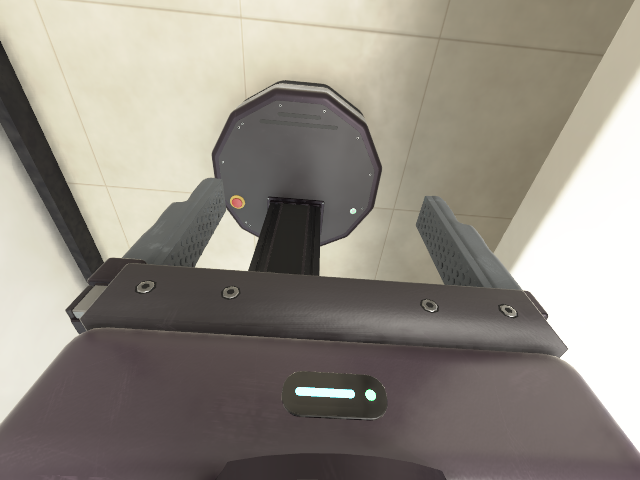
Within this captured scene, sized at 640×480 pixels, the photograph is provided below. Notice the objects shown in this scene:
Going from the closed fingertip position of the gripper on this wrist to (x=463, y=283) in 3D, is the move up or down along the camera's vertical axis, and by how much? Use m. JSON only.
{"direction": "down", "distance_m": 0.038}

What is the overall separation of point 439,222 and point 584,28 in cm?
119.9

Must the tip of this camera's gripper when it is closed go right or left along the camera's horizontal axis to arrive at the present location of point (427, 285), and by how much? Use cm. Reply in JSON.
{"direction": "right", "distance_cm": 2.8}

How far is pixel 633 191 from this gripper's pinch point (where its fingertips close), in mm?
409

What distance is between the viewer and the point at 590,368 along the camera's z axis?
555mm

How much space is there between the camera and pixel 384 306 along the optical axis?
7.2 cm

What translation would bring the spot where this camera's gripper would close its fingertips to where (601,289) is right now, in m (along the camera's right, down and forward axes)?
(0.423, 0.096, 0.269)

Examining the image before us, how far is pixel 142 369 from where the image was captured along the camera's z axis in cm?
5.3

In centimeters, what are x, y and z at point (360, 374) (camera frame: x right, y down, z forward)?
(0.8, 2.6, 5.5)

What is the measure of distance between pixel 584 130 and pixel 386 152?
78.8cm

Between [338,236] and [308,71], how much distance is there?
0.548m

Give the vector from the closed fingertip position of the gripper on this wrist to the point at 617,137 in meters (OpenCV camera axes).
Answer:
(0.312, -0.087, 0.139)

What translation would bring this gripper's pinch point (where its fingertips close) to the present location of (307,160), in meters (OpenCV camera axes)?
(-0.039, -0.211, 0.672)

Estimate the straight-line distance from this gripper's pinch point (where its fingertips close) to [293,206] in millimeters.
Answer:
732

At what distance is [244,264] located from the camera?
4.640ft

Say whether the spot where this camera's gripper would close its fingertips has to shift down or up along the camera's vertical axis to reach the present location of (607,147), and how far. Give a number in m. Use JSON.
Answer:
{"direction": "up", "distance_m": 0.079}

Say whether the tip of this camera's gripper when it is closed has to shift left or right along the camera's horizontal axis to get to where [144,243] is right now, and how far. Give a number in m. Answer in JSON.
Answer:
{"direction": "left", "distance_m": 0.066}

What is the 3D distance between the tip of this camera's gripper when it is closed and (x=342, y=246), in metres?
1.184

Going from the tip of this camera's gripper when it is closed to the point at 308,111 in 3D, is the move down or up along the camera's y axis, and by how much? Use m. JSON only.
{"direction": "up", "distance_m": 0.319}

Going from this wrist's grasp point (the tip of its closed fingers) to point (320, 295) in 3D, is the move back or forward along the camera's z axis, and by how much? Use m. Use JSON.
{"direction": "back", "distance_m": 0.090}
